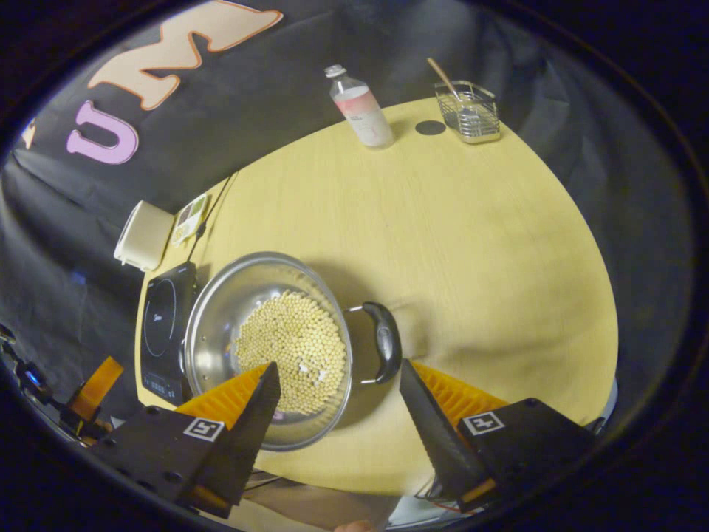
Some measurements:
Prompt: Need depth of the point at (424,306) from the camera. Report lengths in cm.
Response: 24.9

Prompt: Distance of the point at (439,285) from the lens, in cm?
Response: 25.1

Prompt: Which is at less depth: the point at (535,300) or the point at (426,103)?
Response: point at (535,300)

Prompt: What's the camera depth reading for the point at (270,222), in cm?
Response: 41.2

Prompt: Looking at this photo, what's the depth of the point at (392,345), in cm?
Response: 17.9

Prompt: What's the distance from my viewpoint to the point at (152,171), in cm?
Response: 43.9

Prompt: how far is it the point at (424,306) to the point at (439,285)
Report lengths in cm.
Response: 3.1

